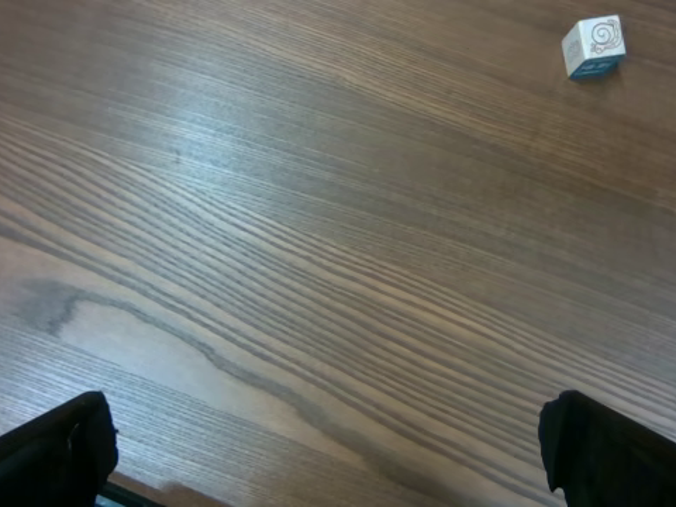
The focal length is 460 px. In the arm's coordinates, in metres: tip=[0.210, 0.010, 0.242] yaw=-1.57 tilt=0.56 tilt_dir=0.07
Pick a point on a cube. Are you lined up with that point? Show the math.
Cube: pixel (595, 54)
Where the gripper would land: (347, 332)
Gap right in the image ≈ 0.179 m
Gap up in the image ≈ 0.205 m
Image right, in the arm's axes = (cos(yaw), sin(yaw)) = (cos(-1.57), sin(-1.57)) = (0.001, -1.000)
Image up, in the arm's axes = (-sin(yaw), cos(yaw)) = (1.000, 0.001)
Move = gap right × image right + gap up × image up = 0.179 × (0.001, -1.000) + 0.205 × (1.000, 0.001) = (0.205, -0.179) m
Target = tip + move = (0.210, 0.010) + (0.205, -0.179) = (0.415, -0.169) m
Length of the move = √(0.205² + (-0.179)²) = 0.272 m
Lined up (within 0.02 m)? 0.272 ≥ 0.02, so no
